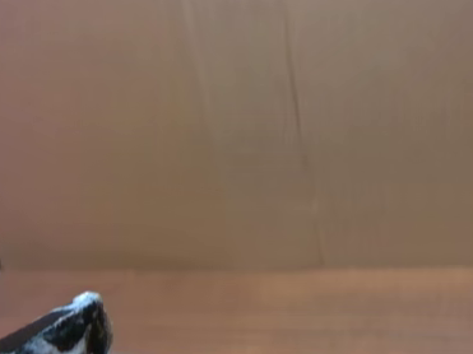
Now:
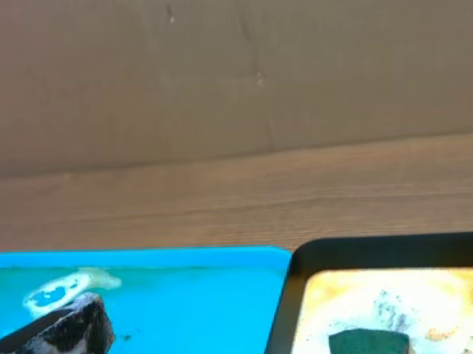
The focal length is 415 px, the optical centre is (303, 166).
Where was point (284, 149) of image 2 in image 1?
[333, 266]
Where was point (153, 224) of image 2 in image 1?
[212, 338]
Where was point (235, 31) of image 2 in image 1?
[296, 161]
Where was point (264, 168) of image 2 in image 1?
[314, 286]
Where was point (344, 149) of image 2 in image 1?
[390, 272]
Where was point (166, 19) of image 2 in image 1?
[237, 148]
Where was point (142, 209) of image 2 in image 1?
[200, 320]
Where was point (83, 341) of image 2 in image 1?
on the gripper
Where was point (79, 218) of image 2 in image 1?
[143, 323]
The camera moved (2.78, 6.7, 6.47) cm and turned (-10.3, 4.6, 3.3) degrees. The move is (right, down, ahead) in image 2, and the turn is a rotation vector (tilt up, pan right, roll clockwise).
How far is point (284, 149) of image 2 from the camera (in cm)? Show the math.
Match in image 1: (333, 266)
Lens distortion: small
Without the rotation = (333, 266) rotated by (10.3, -4.6, -3.3) degrees = (303, 189)
Shift in y = 189 - 149 = 40 px
Pixels from centre = 189 - 166 = 23 px
Depth = (focal length * move down - pixels from centre * move ahead) / shift = (415 * 6.7 - 23 * 6.47) / 40 = (2780.5 - 148.81) / 40 = 2631.69 / 40 = 65.8 cm
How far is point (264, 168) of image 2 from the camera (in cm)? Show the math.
Match in image 1: (314, 286)
Lens distortion: small
Without the rotation = (314, 286) rotated by (10.3, -4.6, -3.3) degrees = (285, 209)
Shift in y = 209 - 168 = 41 px
Pixels from centre = 209 - 166 = 43 px
Depth = (focal length * move down - pixels from centre * move ahead) / shift = (415 * 6.7 - 43 * 6.47) / 41 = (2780.5 - 278.21) / 41 = 2502.29 / 41 = 61.0 cm
